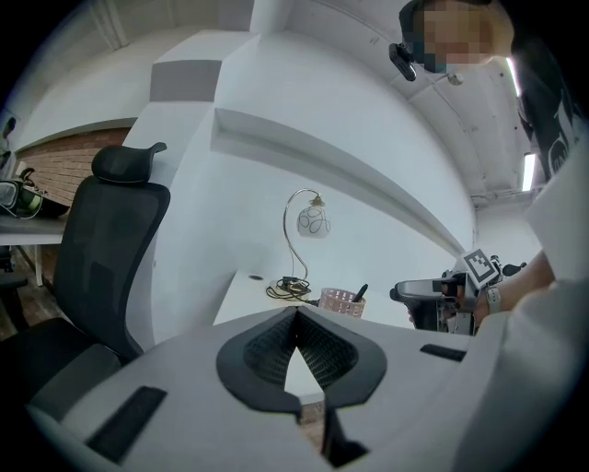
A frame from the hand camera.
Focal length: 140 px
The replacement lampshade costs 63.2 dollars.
Are the camera and the holder at pixel (341, 300) separated by more than 300mm? (Y/N)
=> N
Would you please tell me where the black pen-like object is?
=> It is in the pink basket.
What's the spatial distance between the spot at pixel (313, 110) and the holder at pixel (341, 300)? (Unit: mm) Answer in a sentence.
=> The spot at pixel (313, 110) and the holder at pixel (341, 300) are 911mm apart.
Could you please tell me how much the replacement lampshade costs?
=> The replacement lampshade costs 63.2 dollars.
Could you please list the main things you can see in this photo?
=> Office chair, lamp, desk, pink basket, cable, person, gripper.
How far back from the lens is the spot at pixel (286, 291)? (Unit: mm) Answer in a sentence.
=> From the look of it, the spot at pixel (286, 291) is 448mm from the camera.
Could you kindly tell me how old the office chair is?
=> Sorry, the photo can't show that.
Let me know whether the spot at pixel (420, 240) is farther from the camera than 3000mm. (Y/N)
=> N
